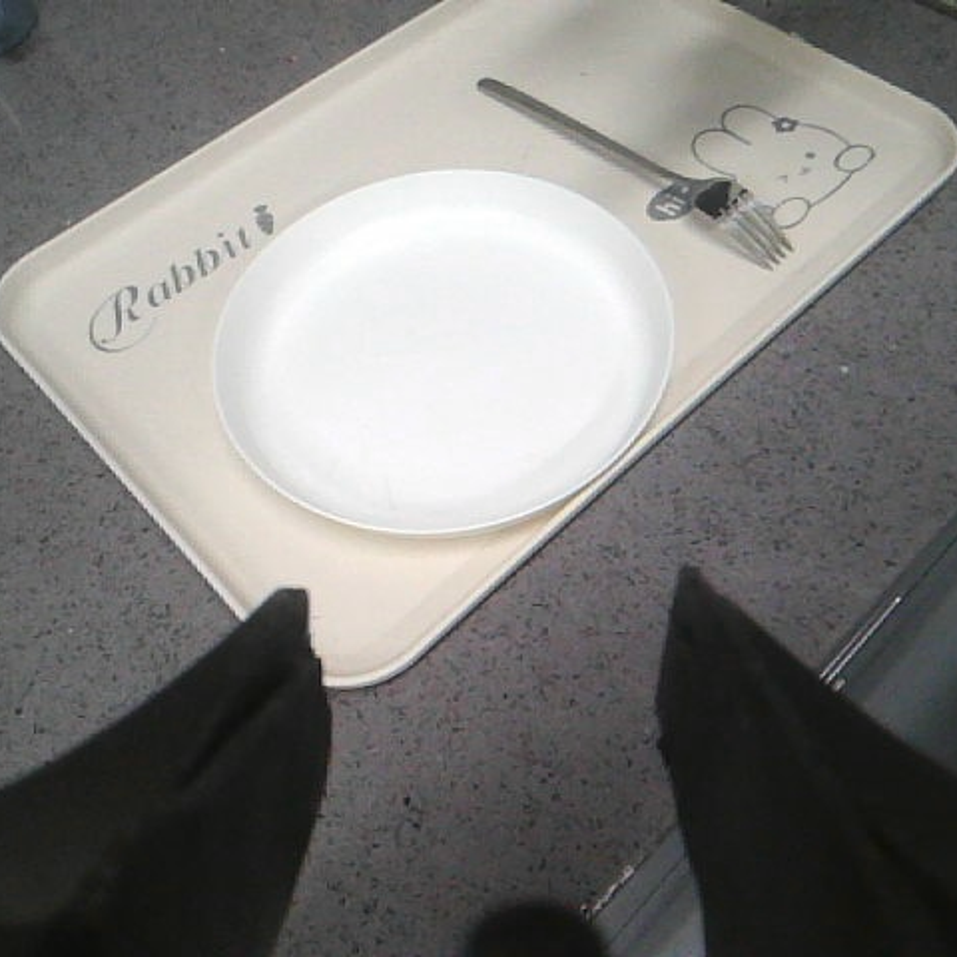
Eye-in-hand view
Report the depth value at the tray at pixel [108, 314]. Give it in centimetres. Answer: It's 43.2 centimetres away.
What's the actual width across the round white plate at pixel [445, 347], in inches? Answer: The round white plate at pixel [445, 347]: about 7.1 inches.
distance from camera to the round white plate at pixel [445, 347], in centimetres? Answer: It's roughly 40.5 centimetres from the lens.
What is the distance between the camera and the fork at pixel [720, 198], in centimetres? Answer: The fork at pixel [720, 198] sits about 43.3 centimetres away.
